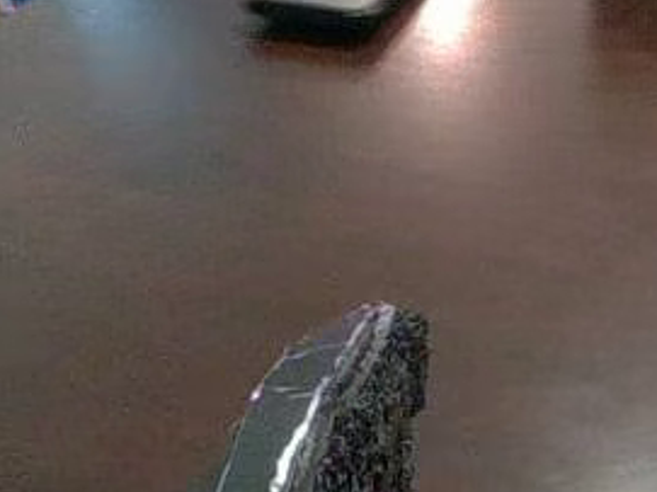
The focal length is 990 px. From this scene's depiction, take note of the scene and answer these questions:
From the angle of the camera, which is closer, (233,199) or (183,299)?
(183,299)

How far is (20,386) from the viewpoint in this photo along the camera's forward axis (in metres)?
0.330

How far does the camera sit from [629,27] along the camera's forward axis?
500 millimetres

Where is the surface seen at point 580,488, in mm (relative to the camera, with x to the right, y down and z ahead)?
(67, 65, 262)

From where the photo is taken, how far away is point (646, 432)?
275mm

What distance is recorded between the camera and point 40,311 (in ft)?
1.179

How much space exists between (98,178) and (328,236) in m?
0.109

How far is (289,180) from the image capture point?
410 millimetres

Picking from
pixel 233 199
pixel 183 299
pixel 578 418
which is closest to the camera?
pixel 578 418

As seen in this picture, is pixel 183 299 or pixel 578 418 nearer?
pixel 578 418

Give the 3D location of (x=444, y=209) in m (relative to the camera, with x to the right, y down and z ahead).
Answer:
(0.044, -0.013, 0.379)

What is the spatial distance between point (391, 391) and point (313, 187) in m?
0.307

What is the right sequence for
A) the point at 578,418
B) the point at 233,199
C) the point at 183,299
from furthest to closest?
the point at 233,199 > the point at 183,299 > the point at 578,418

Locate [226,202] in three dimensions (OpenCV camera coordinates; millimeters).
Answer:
(-38, -16, 401)

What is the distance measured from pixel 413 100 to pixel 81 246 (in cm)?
15.7

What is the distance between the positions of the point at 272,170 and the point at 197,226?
0.147ft

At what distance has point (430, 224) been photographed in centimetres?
37.3

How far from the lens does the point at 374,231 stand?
37.4 centimetres

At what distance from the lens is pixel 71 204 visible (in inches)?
16.23

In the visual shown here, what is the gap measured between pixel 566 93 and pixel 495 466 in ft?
0.745

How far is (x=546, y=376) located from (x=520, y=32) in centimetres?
25.7

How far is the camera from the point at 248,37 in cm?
52.9
